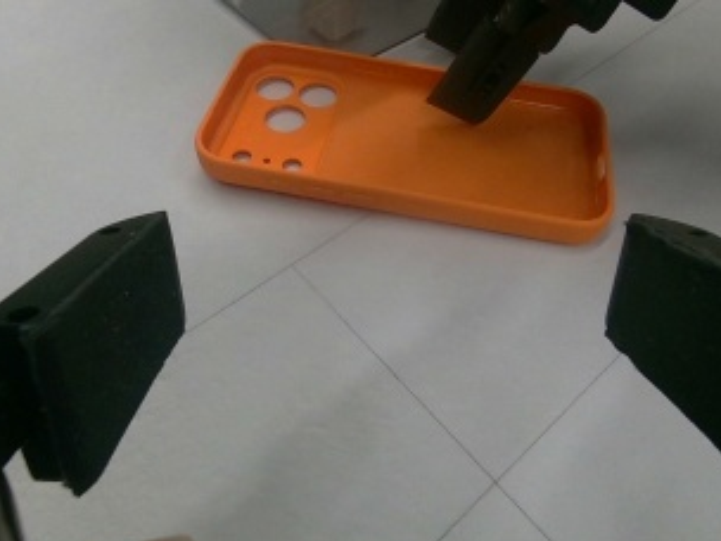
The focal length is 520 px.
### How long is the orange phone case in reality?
Roughly 15.5 cm.

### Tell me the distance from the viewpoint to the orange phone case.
Roughly 20.9 cm.

